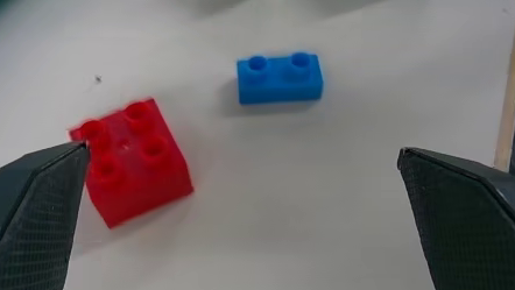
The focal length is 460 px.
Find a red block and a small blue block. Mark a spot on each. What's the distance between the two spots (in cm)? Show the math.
Red block: at (132, 161), depth ≈ 14.7 cm
Small blue block: at (279, 77), depth ≈ 17.0 cm
Difference across the image ≈ 5.8 cm
Depth difference = 17.0 − 14.7 = 2.3 cm
Distance = √(difference across the image² + depth difference²) = √(5.8² + 2.3²) = 6.2 cm
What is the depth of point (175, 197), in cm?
15.2
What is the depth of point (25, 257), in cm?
6.8
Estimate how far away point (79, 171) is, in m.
0.098
